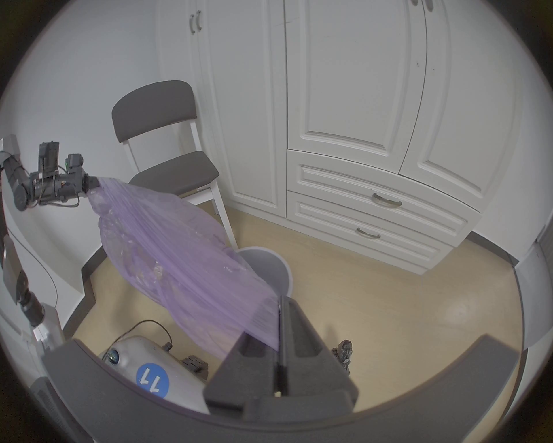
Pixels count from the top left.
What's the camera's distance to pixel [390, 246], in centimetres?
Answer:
56.1 cm
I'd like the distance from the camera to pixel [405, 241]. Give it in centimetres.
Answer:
50.5 cm
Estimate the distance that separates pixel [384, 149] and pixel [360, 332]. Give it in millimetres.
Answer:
649 mm
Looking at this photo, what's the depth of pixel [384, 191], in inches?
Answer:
17.4 in
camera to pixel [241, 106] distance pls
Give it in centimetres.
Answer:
48.4 cm
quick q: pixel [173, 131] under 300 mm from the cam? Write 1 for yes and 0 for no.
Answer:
0
